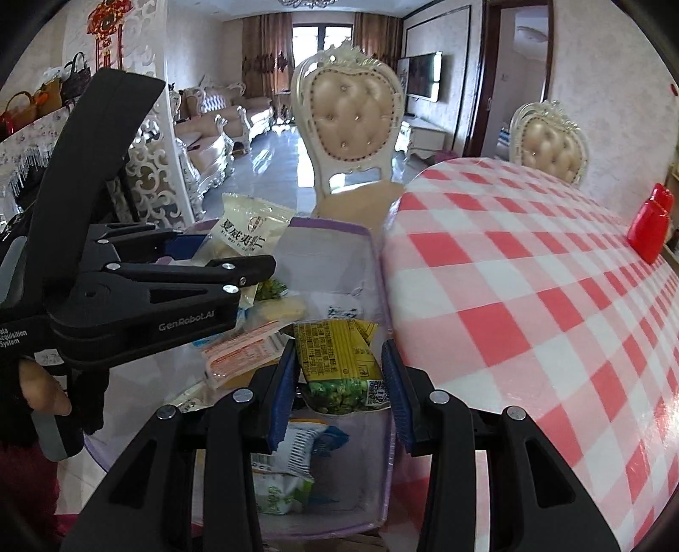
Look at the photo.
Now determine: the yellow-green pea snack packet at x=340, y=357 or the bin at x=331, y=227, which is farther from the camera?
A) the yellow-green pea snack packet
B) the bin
B
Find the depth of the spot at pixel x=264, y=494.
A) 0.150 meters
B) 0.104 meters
A
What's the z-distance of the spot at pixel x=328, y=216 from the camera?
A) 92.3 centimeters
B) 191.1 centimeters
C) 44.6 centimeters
A
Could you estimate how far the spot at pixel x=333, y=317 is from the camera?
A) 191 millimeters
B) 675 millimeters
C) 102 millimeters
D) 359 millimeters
D
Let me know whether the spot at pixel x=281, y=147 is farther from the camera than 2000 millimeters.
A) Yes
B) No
A
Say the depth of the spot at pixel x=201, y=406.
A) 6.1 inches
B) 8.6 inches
B
